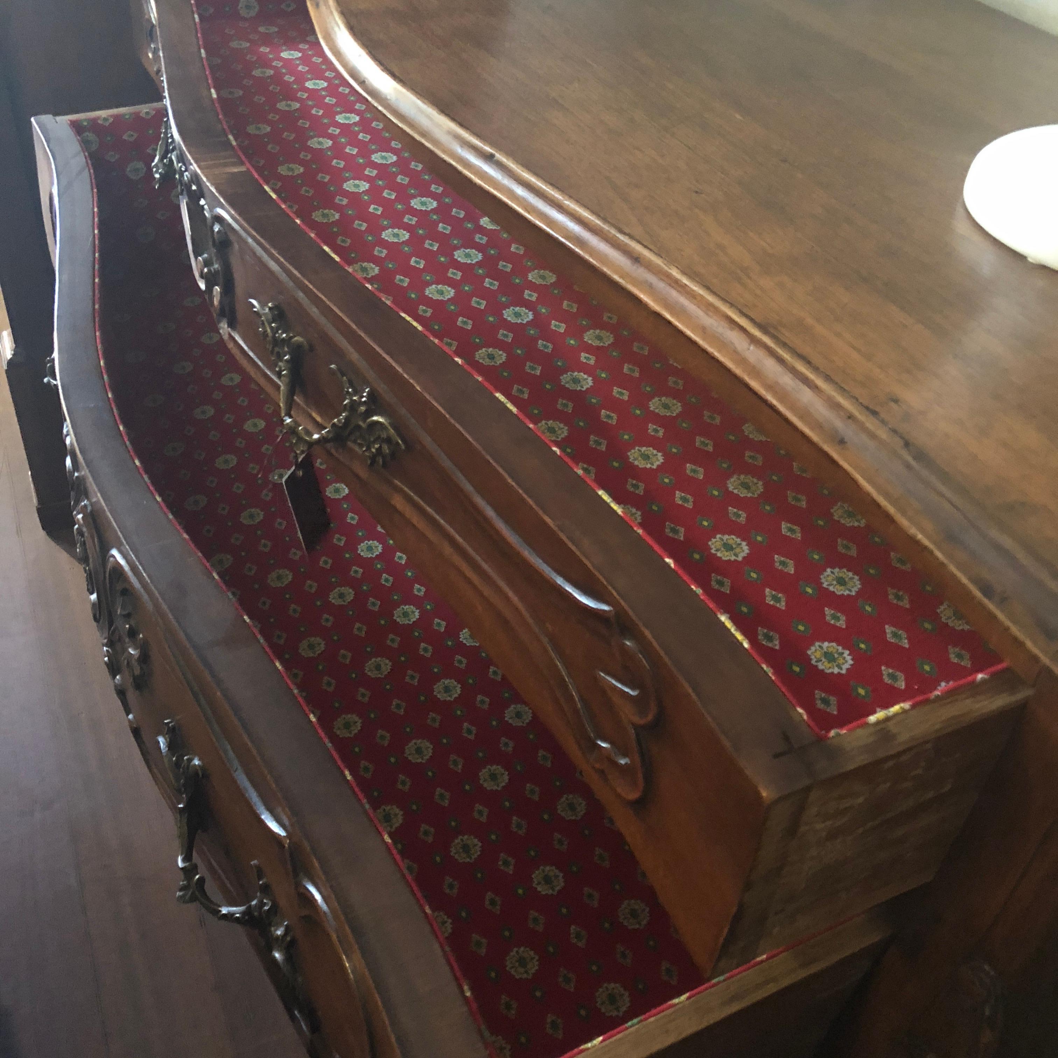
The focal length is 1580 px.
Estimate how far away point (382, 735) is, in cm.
60.9
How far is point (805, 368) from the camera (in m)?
0.472
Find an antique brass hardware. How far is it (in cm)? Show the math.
Position in the image: (231, 913)
Opposite edges: (158, 739), (310, 1034)
Apparent size = sqrt((310 - 158)^2 + (1034 - 739)^2) = 332 px
Actual size ≈ 13.0 cm
Distance from the camera = focal length * actual size / apparent size = 1580 * 13.0 / 332 = 61.9 cm
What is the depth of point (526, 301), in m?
0.554
